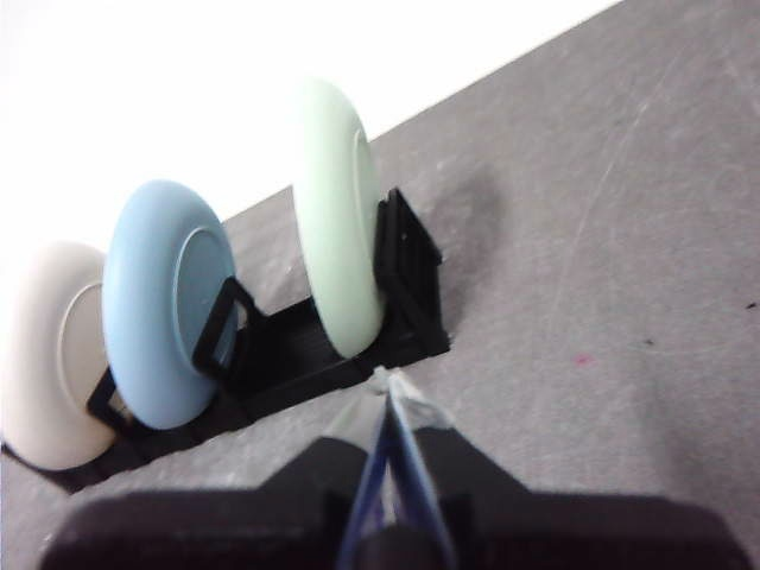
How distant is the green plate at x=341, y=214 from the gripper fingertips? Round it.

About 18 centimetres straight-line.

